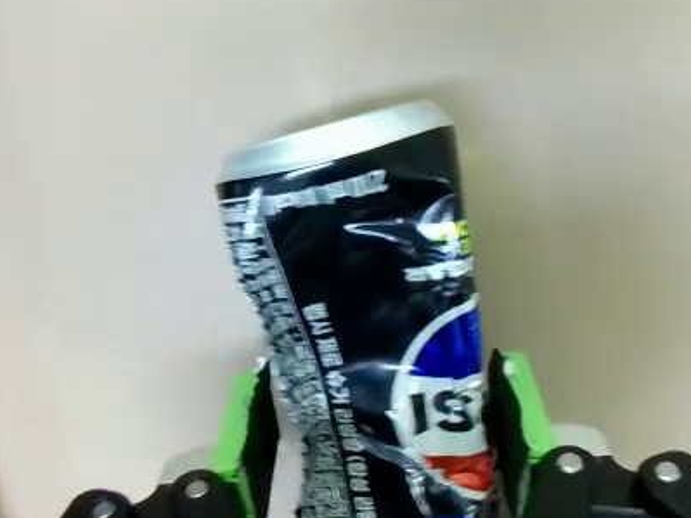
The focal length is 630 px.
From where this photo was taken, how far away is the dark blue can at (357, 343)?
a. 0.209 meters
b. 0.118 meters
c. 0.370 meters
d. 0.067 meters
b
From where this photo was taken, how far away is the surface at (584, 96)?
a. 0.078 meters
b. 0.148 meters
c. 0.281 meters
b
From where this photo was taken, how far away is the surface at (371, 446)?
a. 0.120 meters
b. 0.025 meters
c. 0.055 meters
a
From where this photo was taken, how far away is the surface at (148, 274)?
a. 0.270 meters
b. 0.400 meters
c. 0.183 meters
c
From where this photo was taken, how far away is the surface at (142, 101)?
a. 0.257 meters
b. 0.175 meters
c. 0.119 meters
b
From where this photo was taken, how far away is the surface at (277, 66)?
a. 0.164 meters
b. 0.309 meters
a
